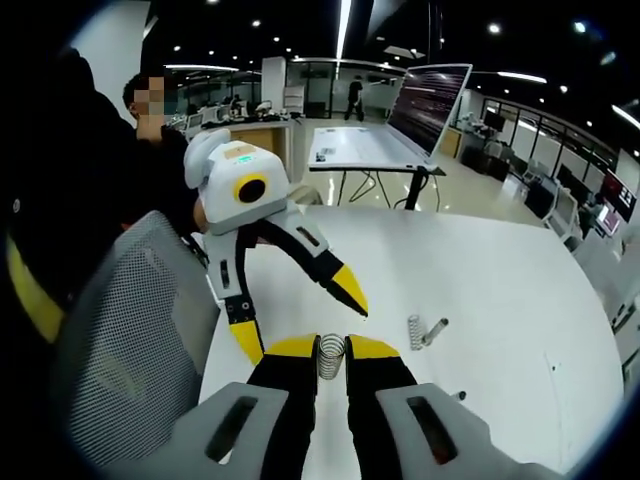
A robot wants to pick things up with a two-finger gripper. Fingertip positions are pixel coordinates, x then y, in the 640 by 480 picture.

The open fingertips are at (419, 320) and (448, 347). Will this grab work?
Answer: Yes

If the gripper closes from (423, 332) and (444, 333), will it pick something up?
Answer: Yes

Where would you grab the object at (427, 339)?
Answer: [[434, 318], [434, 348]]

